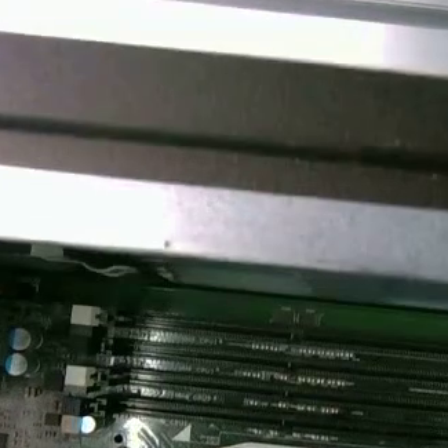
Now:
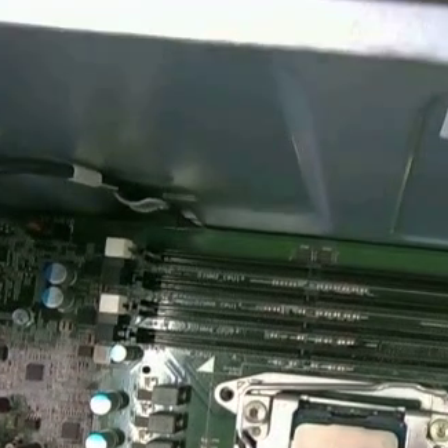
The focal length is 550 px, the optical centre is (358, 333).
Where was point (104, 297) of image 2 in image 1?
[70, 367]
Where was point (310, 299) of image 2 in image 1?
[292, 365]
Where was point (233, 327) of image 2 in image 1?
[210, 393]
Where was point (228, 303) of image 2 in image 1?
[205, 368]
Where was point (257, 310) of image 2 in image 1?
[235, 376]
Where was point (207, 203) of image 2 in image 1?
[182, 265]
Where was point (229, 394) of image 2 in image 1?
out of view
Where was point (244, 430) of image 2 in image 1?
out of view
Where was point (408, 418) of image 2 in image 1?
out of view
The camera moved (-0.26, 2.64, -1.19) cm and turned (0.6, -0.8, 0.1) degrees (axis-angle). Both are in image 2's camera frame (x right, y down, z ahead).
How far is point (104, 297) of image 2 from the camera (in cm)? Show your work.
In image 1: (70, 367)
Lens distortion: small
Corrected for the turn = (70, 367) rotated by (-0.6, 0.8, -0.1) degrees = (80, 373)
Disparity in y = 373 - 297 = 76 px
Pixels from centre = 373 - 333 = 40 px
Depth = (focal length · move down - pixels from centre · move ahead) / disparity = (550 · 2.64 - 40 · (-1.19)) / 76 = (1452 - (-47.6)) / 76 = 1499.6 / 76 = 19.7 cm
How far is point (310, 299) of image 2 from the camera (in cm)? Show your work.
In image 1: (292, 365)
Lens distortion: small
Corrected for the turn = (292, 365) rotated by (-0.6, 0.8, -0.1) degrees = (300, 371)
Disparity in y = 371 - 299 = 72 px
Pixels from centre = 371 - 333 = 38 px
Depth = (focal length · move down - pixels from centre · move ahead) / disparity = (550 · 2.64 - 38 · (-1.19)) / 72 = (1452 - (-45.22)) / 72 = 1497.22 / 72 = 20.8 cm
